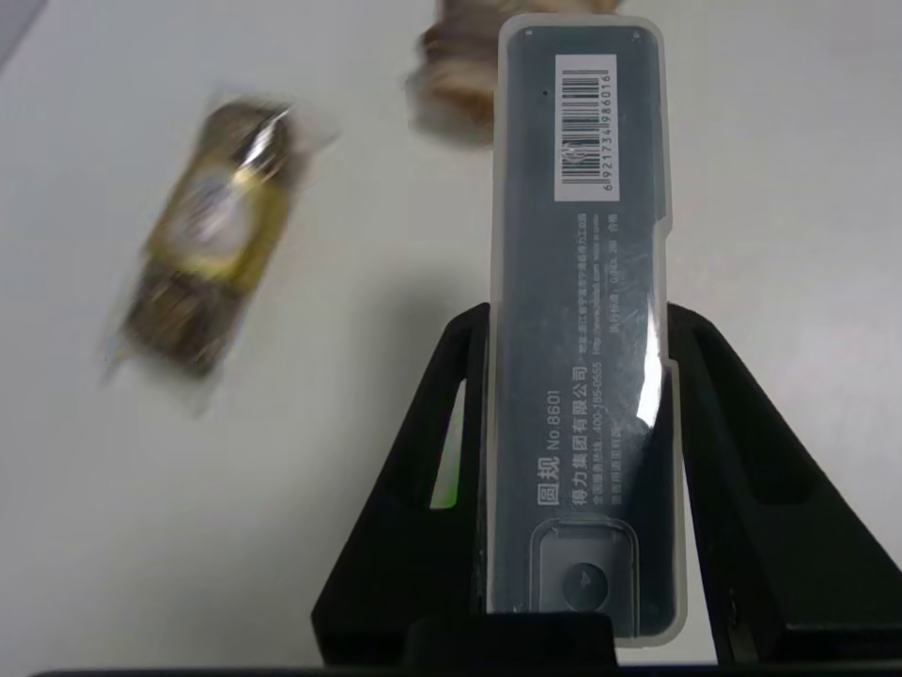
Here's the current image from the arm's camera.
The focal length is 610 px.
### Estimate the white barcode label's real width, not how big it looks in the image.
0.01 m

### The white barcode label — depth?
0.10 m

